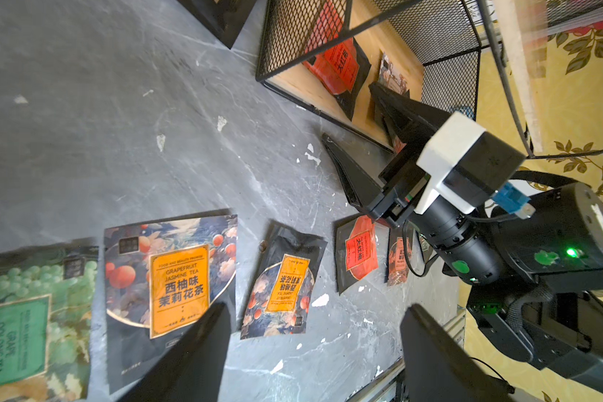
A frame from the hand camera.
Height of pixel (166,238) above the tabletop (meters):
0.000
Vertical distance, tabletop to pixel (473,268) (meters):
0.131
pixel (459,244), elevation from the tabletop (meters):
0.122
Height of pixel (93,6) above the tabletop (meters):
0.000
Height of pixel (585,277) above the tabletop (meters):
0.196
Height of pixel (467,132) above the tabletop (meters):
0.137
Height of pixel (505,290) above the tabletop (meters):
0.152
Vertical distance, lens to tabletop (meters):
0.183
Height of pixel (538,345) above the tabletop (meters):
0.173
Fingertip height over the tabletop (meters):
0.116
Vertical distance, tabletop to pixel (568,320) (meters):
0.190
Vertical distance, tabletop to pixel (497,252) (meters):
0.147
